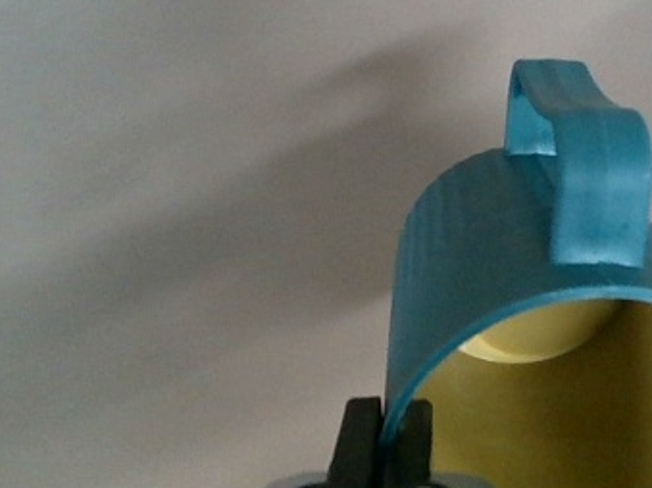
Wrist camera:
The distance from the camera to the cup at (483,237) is 151 mm.
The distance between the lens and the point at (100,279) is 359 mm.
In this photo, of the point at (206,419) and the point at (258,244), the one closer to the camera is the point at (258,244).
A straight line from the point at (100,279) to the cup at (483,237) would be 247 mm long.
